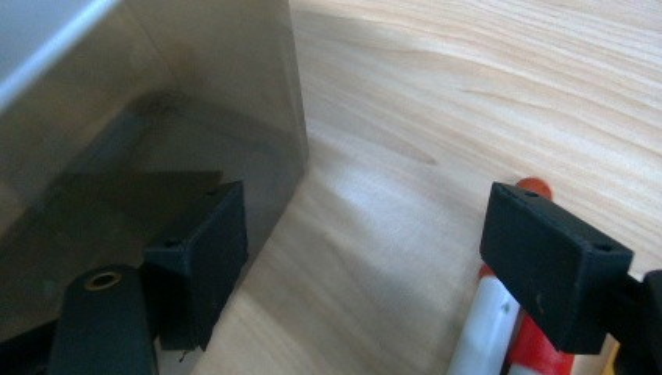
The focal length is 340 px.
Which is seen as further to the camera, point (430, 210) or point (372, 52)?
point (372, 52)

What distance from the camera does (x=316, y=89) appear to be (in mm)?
190

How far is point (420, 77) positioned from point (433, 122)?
0.031 m

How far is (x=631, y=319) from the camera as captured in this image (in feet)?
0.199

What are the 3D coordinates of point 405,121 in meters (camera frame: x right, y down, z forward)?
(0.038, -0.034, 0.173)

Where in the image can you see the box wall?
(156, 100)

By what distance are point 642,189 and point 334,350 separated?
0.144 m

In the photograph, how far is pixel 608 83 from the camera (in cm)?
16.7

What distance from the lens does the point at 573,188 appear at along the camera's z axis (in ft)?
0.479

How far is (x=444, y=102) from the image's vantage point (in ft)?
0.575

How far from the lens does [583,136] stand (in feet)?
0.513

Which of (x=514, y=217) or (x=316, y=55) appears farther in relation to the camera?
(x=316, y=55)

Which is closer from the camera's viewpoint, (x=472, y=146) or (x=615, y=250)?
(x=615, y=250)

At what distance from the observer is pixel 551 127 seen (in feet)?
0.527

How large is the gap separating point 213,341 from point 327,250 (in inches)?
2.30

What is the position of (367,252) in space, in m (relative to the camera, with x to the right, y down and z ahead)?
(0.016, 0.028, 0.145)

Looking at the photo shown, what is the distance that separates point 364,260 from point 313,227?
0.027 m

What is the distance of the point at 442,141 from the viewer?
0.540ft
